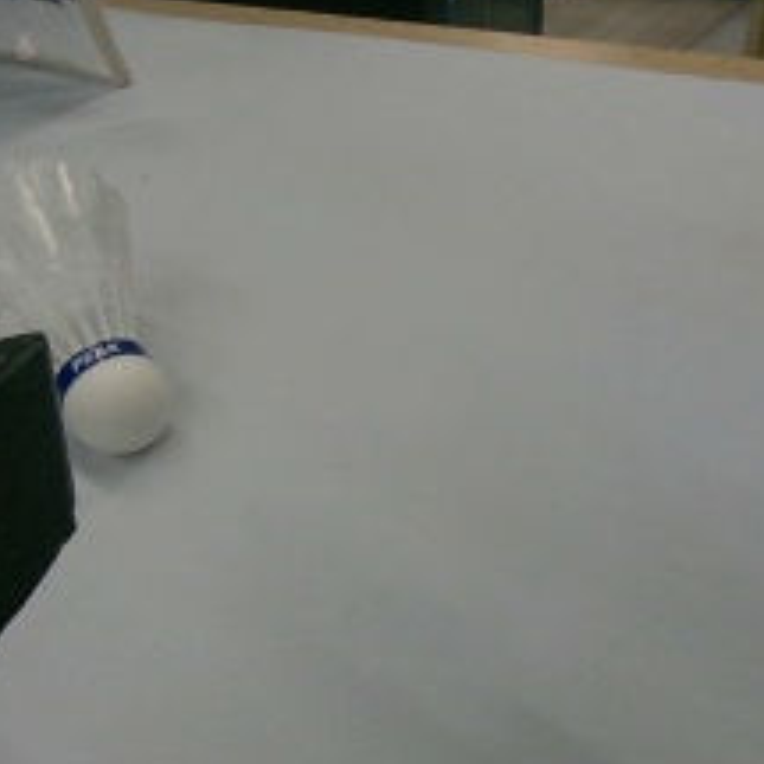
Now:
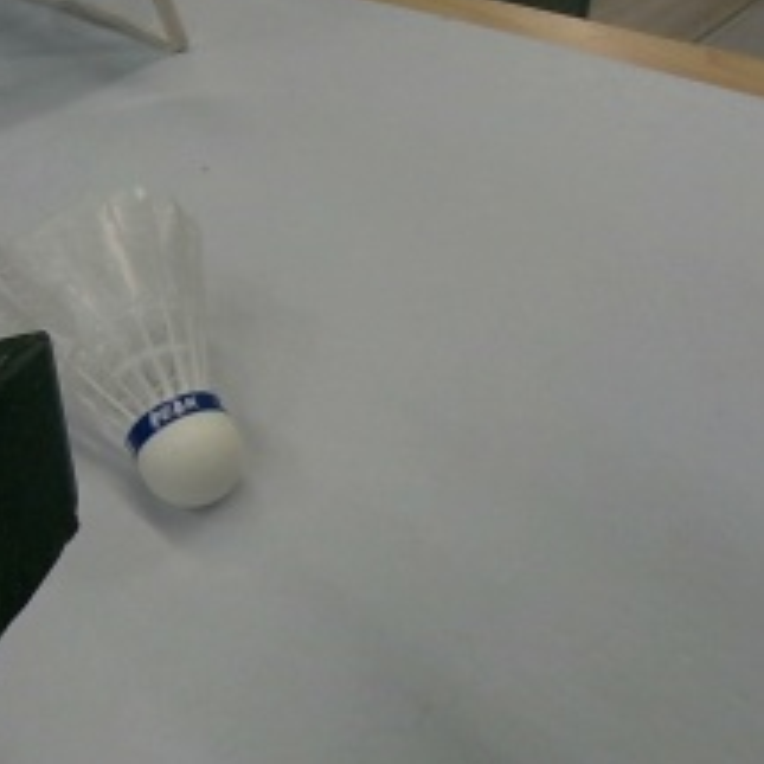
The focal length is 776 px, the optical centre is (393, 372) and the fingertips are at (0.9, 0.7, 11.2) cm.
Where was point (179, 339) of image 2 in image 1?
[102, 293]
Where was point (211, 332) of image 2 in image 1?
[142, 303]
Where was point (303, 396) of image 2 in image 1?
[235, 354]
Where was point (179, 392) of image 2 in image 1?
[101, 339]
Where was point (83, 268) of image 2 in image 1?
[3, 229]
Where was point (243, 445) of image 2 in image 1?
[171, 395]
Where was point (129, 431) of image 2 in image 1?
[54, 380]
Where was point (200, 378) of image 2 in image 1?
[125, 330]
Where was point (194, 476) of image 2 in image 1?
[120, 422]
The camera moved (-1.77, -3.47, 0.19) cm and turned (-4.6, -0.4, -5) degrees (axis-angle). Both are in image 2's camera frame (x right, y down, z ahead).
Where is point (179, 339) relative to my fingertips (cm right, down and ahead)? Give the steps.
Match in image 1: (102, 293)
Lens distortion: small
Without the rotation = (102, 293) rotated by (4.6, 0.4, 5) degrees = (115, 205)
Shift in y = 205 − 339 = -134 px
Pixels from centre = 205 − 372 = -167 px
Depth = (focal length × move down − pixels from centre × move ahead) / shift = (776 × (-3.47) − (-167) × 0.19) / (-134) = (-2692.72 − (-31.73)) / (-134) = -2660.99 / (-134) = 19.9 cm
Right of the camera = (x − centre x) × depth / focal length = (179 − 393) × 19.9 / 776 = -5.5 cm
Down from the camera = (y − centre y) × depth / focal length = (339 − 372) × 19.9 / 776 = -0.8 cm
From the fingertips = (right, down, depth) − fingertips = (-5.5, -0.8, 19.9) − (0.9, 0.7, 11.2) = (-6.4, -1.5, 8.7) cm
Would the fingertips close on that exact spot? no
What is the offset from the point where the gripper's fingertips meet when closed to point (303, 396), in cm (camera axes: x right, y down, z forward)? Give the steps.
Match in image 1: (235, 354)
Lens distortion: small
Without the rotation = (235, 354) rotated by (4.6, 0.4, 5) degrees = (245, 278)
Shift in y = 278 − 396 = -118 px
Pixels from centre = 278 − 372 = -94 px
Depth = (focal length × move down − pixels from centre × move ahead) / shift = (776 × (-3.47) − (-94) × 0.19) / (-118) = (-2692.72 − (-17.86)) / (-118) = -2674.86 / (-118) = 22.7 cm
Right of the camera = (x − centre x) × depth / focal length = (303 − 393) × 22.7 / 776 = -2.6 cm
Down from the camera = (y − centre y) × depth / focal length = (396 − 372) × 22.7 / 776 = 0.7 cm
From the fingertips = (right, down, depth) − fingertips = (-2.6, 0.7, 22.7) − (0.9, 0.7, 11.2) = (-3.5, 0.0, 11.5) cm
Would the fingertips close on that exact spot? no
